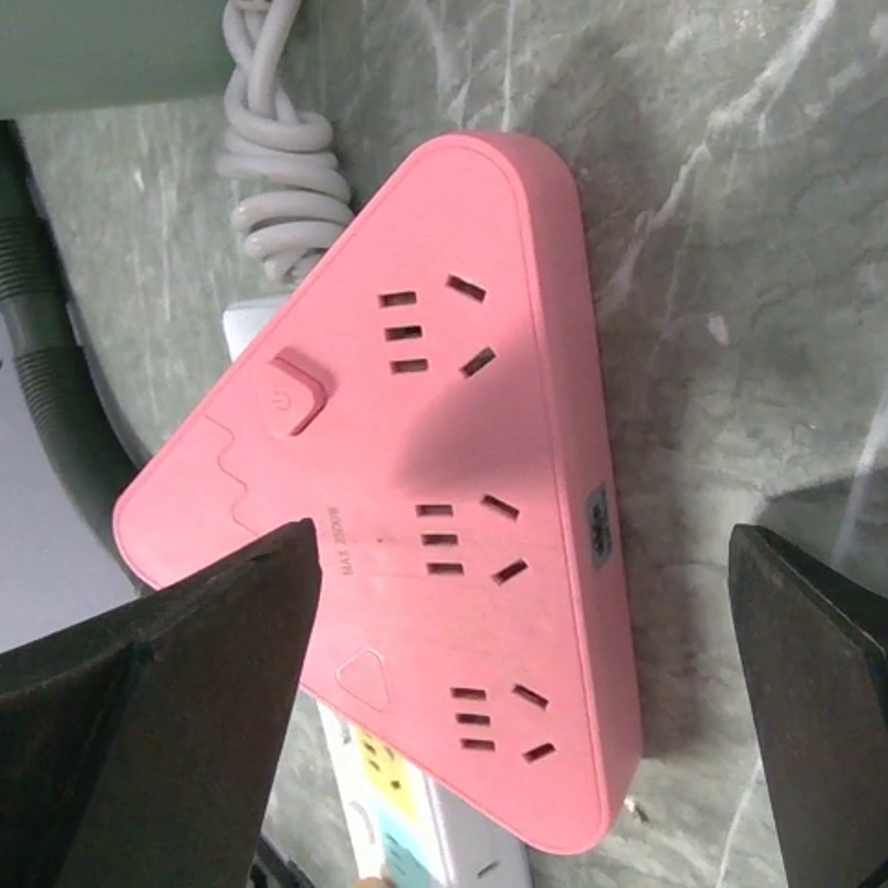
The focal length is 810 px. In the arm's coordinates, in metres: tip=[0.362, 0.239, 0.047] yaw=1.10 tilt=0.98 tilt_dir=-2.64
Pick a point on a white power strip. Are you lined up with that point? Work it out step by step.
White power strip: pixel (426, 842)
Spot straight below the gripper: (552, 531)
Offset right in the image ~ -0.059 m
Offset up in the image ~ -0.131 m
Image right, in the arm's axes = (cos(yaw), sin(yaw)) = (cos(1.10), sin(1.10)) = (0.454, 0.891)
Image up, in the arm's axes = (-sin(yaw), cos(yaw)) = (-0.891, 0.454)
Move = offset right * image right + offset up * image up = -0.059 * (0.454, 0.891) + (-0.131) * (-0.891, 0.454) = (0.090, -0.112) m
Target = tip + move = (0.362, 0.239) + (0.090, -0.112) = (0.452, 0.127) m
Length of the move = sqrt(0.090**2 + (-0.112)**2) = 0.144 m
Lined up (within 0.02 m)? 0.144 >= 0.02, so no
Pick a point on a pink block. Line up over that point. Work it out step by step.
Pink block: pixel (404, 407)
Spot straight below the gripper: (552, 531)
Offset right in the image ~ -0.026 m
Offset up in the image ~ 0.020 m
Image right, in the arm's axes = (cos(yaw), sin(yaw)) = (cos(1.10), sin(1.10)) = (0.454, 0.891)
Image up, in the arm's axes = (-sin(yaw), cos(yaw)) = (-0.891, 0.454)
Move = offset right * image right + offset up * image up = -0.026 * (0.454, 0.891) + 0.020 * (-0.891, 0.454) = (-0.030, -0.014) m
Target = tip + move = (0.362, 0.239) + (-0.030, -0.014) = (0.332, 0.225) m
Length of the move = sqrt((-0.030)**2 + (-0.014)**2) = 0.033 m
Lined up already (within 0.02 m)? 0.033 >= 0.02, so no
